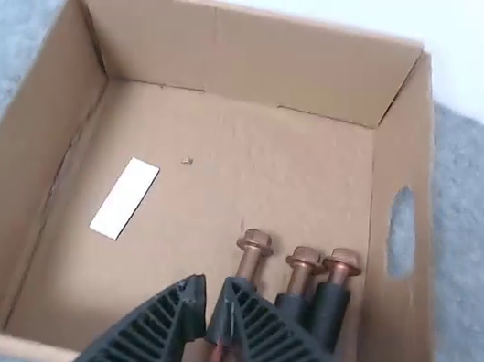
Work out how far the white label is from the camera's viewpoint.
24.0 centimetres.
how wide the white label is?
1.9 centimetres.
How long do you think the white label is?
5.1 centimetres.
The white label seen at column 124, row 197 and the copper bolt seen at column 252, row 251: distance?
8.1 centimetres.
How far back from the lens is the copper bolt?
22.4 centimetres.
